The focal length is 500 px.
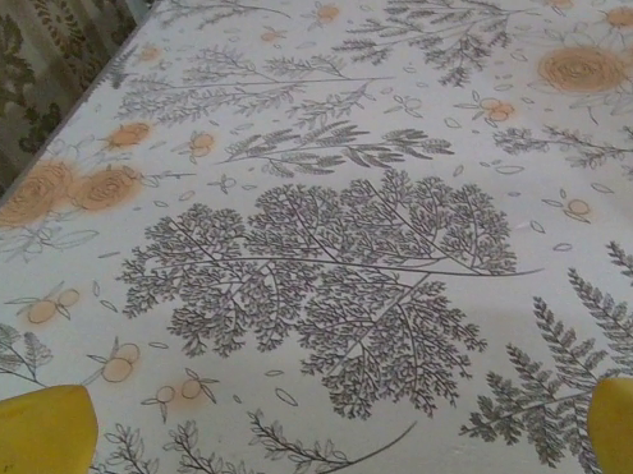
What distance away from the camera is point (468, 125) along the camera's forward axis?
0.753ft

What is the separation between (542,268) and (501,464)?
7.0 cm

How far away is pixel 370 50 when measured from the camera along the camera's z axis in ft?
0.926

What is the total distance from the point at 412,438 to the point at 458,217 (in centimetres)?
8.8

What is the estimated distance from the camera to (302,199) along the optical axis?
0.713ft

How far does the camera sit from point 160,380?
0.175m

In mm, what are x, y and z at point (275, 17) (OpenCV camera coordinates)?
(-27, -145, 324)

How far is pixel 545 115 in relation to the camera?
225mm

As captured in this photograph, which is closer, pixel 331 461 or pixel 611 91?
pixel 331 461

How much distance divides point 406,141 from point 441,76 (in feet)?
0.175

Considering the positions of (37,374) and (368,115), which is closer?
(37,374)

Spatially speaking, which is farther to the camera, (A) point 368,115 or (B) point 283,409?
(A) point 368,115

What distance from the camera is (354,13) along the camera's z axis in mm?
311

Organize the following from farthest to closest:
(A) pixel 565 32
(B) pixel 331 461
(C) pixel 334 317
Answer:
(A) pixel 565 32
(C) pixel 334 317
(B) pixel 331 461

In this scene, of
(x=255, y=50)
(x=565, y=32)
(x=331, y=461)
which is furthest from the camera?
(x=255, y=50)

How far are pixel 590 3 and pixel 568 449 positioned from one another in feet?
0.834

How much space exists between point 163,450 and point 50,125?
29.6cm

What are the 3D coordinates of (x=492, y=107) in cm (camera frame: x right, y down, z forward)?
(8.5, -6.2, 23.4)

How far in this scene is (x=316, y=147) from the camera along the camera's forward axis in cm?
23.7

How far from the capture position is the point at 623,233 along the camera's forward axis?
0.591 ft

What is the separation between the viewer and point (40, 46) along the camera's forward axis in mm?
354

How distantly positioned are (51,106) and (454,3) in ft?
0.962

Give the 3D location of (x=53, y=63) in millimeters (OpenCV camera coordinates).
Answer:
(-194, -129, 367)
